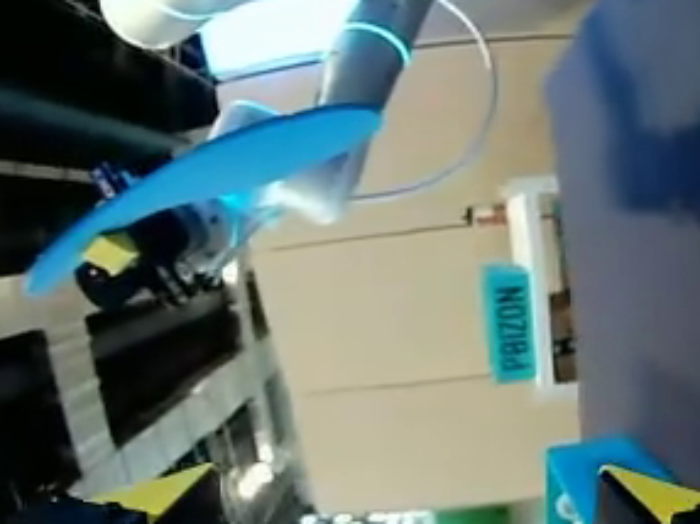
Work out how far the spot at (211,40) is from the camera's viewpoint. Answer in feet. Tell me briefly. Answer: Around 6.3 feet.
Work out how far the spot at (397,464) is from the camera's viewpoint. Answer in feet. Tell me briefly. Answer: Around 8.7 feet.
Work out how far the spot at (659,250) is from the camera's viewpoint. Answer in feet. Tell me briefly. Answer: Around 1.8 feet.
